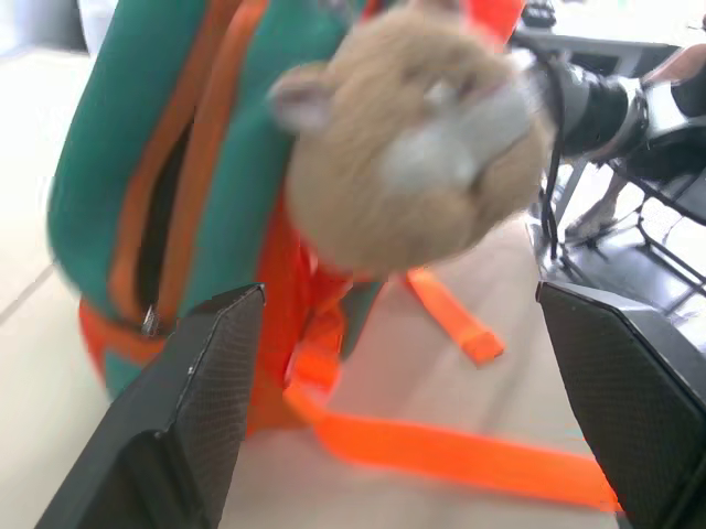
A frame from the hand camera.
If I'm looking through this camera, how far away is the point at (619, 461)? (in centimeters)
7.2
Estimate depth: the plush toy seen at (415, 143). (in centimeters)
12.2
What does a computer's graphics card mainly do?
It processes and renders the images shown on the screen.
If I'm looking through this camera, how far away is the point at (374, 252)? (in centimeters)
12.9
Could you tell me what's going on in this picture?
A gripper's two dark jaws are open in front of a green and orange backpack with a furry brown plush animal head on it, resting on a pale floor with metal equipment in the background.
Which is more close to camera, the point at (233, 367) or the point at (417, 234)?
point at (233, 367)
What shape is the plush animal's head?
It is roughly round, with small rounded ears.
